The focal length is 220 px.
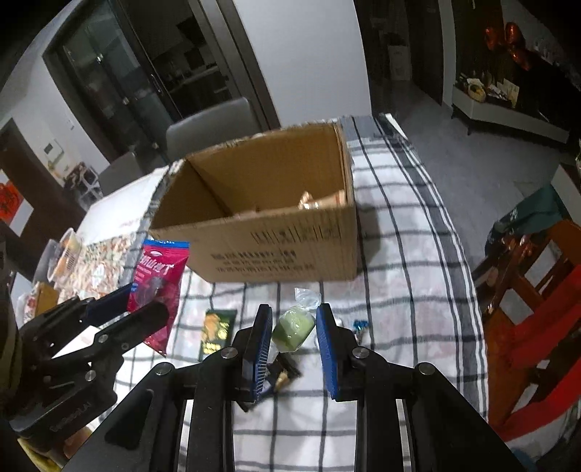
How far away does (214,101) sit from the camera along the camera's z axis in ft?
8.82

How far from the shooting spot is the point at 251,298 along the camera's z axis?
1.042 ft

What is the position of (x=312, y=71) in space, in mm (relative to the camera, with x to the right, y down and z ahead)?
(104, -1004, 958)

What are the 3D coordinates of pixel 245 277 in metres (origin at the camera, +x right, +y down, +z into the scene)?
(-0.068, 0.038, 0.308)

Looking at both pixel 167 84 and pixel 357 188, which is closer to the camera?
pixel 357 188

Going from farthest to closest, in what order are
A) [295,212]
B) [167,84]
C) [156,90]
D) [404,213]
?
[167,84]
[156,90]
[404,213]
[295,212]

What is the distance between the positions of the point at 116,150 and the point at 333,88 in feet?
6.18

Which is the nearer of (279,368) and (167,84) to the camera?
(279,368)

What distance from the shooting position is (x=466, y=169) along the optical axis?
1214 mm

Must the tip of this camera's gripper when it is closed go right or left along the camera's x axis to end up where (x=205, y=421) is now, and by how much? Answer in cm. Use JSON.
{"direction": "left", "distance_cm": 2.6}

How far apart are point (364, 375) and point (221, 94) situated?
3620mm

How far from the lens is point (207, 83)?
2.43 meters

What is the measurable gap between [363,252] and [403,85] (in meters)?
3.24

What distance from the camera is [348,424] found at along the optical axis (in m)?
0.20

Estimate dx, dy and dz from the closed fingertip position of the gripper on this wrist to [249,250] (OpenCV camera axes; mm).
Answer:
(-48, -36, 107)

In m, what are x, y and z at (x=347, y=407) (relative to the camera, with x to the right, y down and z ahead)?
(0.062, 0.182, 0.208)

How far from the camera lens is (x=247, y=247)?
0.754 ft

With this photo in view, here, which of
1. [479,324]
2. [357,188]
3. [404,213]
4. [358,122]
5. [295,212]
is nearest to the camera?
[295,212]

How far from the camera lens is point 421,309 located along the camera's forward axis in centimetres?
24.5

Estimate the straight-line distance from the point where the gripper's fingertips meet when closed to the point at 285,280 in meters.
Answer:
0.18

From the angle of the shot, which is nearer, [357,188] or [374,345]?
[374,345]

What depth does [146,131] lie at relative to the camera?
133.7 cm

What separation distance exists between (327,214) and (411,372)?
0.438 ft

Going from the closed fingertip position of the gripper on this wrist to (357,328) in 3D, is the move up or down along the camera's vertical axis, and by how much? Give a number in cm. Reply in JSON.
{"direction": "down", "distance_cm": 5.6}

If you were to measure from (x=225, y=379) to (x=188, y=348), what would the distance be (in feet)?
0.95

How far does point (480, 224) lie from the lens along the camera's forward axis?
3.242 feet

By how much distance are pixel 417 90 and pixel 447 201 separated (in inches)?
83.50
